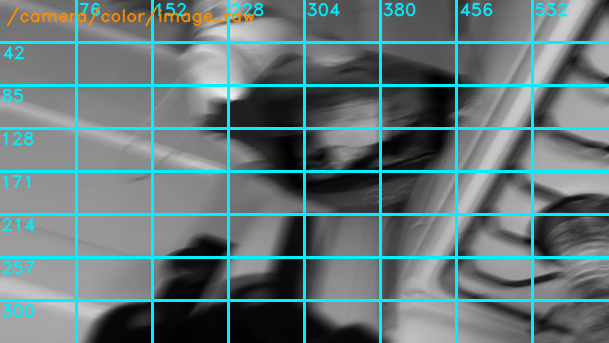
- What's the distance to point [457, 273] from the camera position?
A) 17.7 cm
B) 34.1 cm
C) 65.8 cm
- C
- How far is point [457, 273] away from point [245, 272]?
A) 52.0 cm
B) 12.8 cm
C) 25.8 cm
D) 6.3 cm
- C
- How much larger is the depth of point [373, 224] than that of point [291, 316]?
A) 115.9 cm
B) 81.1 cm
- B
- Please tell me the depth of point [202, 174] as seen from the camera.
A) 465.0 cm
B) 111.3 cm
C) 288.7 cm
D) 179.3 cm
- B
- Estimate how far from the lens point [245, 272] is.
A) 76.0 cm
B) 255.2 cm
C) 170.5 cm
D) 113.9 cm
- A
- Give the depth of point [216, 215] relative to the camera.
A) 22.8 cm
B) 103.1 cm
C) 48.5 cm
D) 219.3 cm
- B
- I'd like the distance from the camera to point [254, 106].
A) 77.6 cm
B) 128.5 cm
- A
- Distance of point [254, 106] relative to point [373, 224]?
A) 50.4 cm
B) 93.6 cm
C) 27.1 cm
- C
